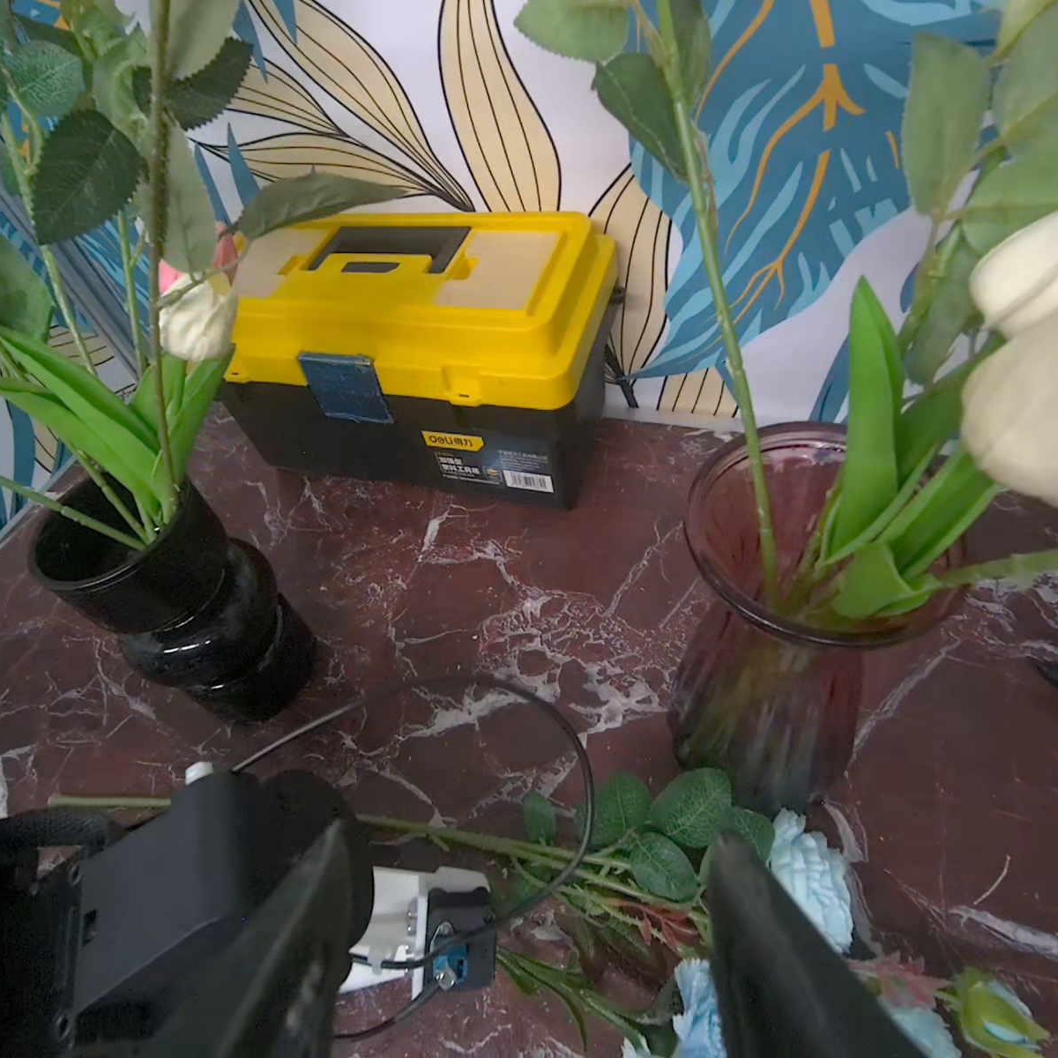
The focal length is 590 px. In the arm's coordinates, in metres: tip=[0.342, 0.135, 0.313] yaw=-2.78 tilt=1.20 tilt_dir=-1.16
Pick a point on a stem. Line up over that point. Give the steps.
Stem: at (699, 178)
Spot straight below the gripper: (604, 1018)
Gap right in the image ~ 0.066 m
Gap up in the image ~ 0.207 m
Image right, in the arm's axes = (cos(yaw), sin(yaw)) = (cos(-2.78), sin(-2.78)) = (-0.935, -0.354)
Image up, in the arm's axes = (-sin(yaw), cos(yaw)) = (0.354, -0.935)
Move = gap right * image right + gap up * image up = 0.066 * (-0.935, -0.354) + 0.207 * (0.354, -0.935) = (0.012, -0.217) m
New position = tip + move = (0.342, 0.135) + (0.012, -0.217) = (0.354, -0.082) m
Length of the move = sqrt(0.012**2 + (-0.217)**2) = 0.217 m
Already lined up (within 0.02 m)? 0.217 >= 0.02, so no
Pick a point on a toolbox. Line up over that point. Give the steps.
Toolbox: at (423, 328)
Spot straight below the gripper: (604, 1018)
Gap right in the image ~ -0.090 m
Gap up in the image ~ 0.347 m
Image right, in the arm's axes = (cos(yaw), sin(yaw)) = (cos(-2.78), sin(-2.78)) = (-0.935, -0.354)
Image up, in the arm's axes = (-sin(yaw), cos(yaw)) = (0.354, -0.935)
Move = gap right * image right + gap up * image up = -0.090 * (-0.935, -0.354) + 0.347 * (0.354, -0.935) = (0.207, -0.293) m
New position = tip + move = (0.342, 0.135) + (0.207, -0.293) = (0.549, -0.158) m
Length of the move = sqrt(0.207**2 + (-0.293)**2) = 0.359 m
Already lined up (within 0.02 m)? 0.359 >= 0.02, so no
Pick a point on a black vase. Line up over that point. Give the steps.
Black vase: at (212, 629)
Spot straight below the gripper: (604, 1018)
Gap right in the image ~ -0.232 m
Gap up in the image ~ 0.179 m
Image right, in the arm's axes = (cos(yaw), sin(yaw)) = (cos(-2.78), sin(-2.78)) = (-0.935, -0.354)
Image up, in the arm's axes = (-sin(yaw), cos(yaw)) = (0.354, -0.935)
Move = gap right * image right + gap up * image up = -0.232 * (-0.935, -0.354) + 0.179 * (0.354, -0.935) = (0.280, -0.085) m
New position = tip + move = (0.342, 0.135) + (0.280, -0.085) = (0.622, 0.050) m
Length of the move = sqrt(0.280**2 + (-0.085)**2) = 0.293 m
Already lined up (within 0.02 m)? 0.293 >= 0.02, so no
